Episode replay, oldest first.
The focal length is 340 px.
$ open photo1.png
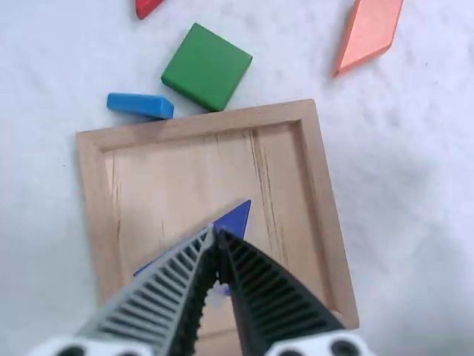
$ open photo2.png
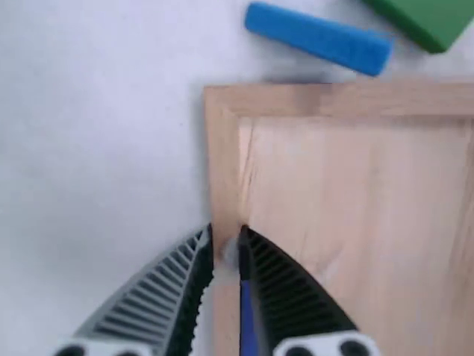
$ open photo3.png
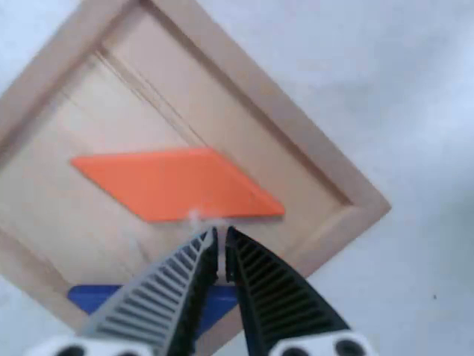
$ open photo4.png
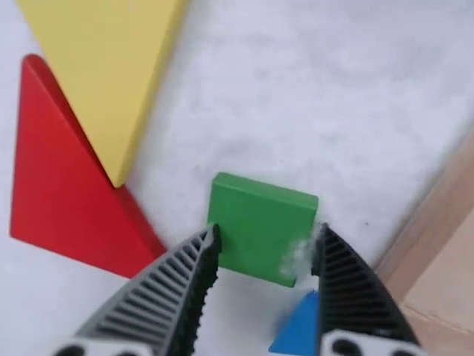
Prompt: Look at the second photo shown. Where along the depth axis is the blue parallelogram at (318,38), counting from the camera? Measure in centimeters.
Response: 8.8

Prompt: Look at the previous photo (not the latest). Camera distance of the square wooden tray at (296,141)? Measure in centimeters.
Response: 12.3

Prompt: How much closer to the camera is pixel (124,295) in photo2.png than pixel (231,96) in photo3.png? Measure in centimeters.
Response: 3.0

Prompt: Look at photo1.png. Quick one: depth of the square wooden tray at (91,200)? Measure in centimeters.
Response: 16.4

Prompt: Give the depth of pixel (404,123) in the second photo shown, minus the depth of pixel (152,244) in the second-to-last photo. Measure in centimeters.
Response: -2.3

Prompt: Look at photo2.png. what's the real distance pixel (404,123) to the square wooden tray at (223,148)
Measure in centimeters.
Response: 6.0

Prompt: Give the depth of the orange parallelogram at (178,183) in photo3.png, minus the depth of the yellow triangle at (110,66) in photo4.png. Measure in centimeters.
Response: 2.6

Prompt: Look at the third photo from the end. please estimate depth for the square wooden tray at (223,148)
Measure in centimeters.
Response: 10.9

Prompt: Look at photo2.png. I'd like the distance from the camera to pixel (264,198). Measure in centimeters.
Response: 11.7

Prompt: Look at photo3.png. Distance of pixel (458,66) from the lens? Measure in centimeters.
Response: 11.6

